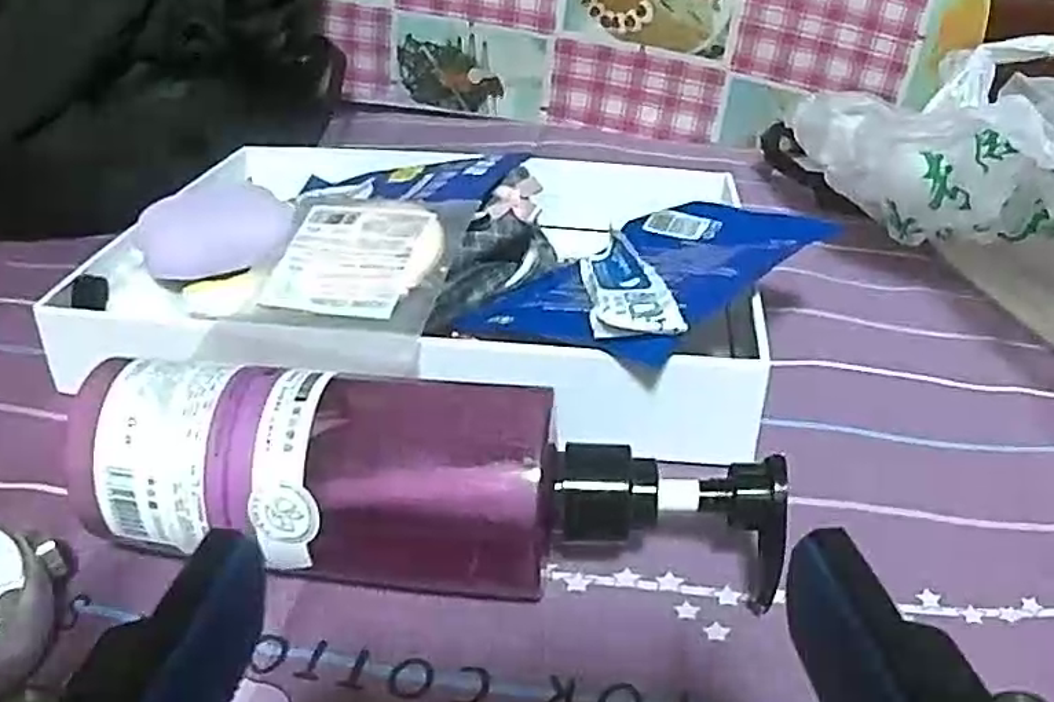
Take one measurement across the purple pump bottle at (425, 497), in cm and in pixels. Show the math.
Actual span ~ 5.3 cm
Opposite edges: (419, 590), (434, 380)
Span in the image = sqrt((434 - 419)**2 + (590 - 380)**2) = 211 px
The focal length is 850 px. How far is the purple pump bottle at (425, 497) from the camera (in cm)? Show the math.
Distance = focal length * actual span / span in the image = 850 * 5.3 / 211 = 21.4 cm
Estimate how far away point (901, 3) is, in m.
0.495
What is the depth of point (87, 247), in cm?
42.9
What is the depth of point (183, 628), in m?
0.086
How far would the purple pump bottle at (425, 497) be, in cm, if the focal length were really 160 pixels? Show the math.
Distance = focal length * actual span / span in the image = 160 * 5.3 / 211 = 4.0 cm
